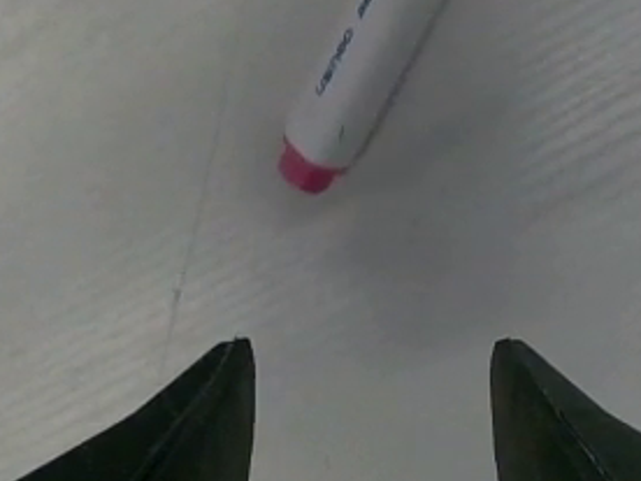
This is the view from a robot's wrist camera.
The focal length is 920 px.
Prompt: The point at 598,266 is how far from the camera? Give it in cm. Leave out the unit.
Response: 17.4

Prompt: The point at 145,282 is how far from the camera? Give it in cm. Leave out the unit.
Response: 18.2

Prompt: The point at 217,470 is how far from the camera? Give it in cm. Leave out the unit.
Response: 11.6

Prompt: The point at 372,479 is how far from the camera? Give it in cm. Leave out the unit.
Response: 19.8

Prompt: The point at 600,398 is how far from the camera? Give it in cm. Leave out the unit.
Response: 18.6

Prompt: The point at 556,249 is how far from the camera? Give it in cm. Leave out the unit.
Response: 17.3

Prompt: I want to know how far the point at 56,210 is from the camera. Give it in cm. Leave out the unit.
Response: 17.7

